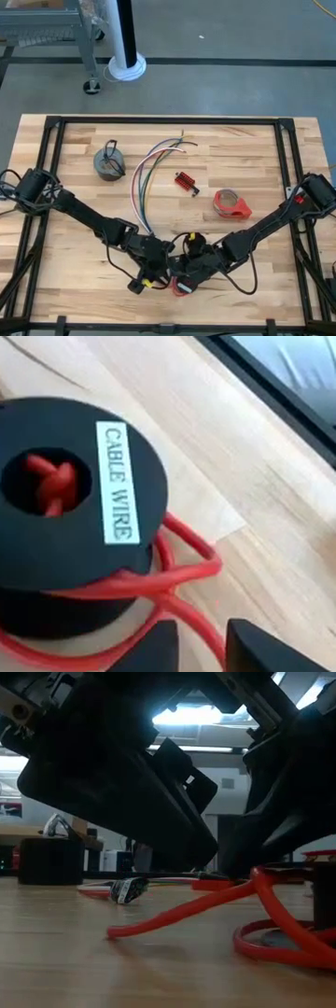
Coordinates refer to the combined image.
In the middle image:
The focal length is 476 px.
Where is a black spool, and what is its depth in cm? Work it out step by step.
Pixel: (43, 486)
Edge pixels: (65, 399), (65, 637)
Size in pixels = 637 - 399 = 238 px
True size ≈ 7.3 cm
Distance = focal length × true size / size in pixels = 476 × 7.3 / 238 = 14.6 cm
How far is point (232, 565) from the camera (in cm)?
17.1
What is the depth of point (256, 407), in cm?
22.0
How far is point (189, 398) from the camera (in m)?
0.217
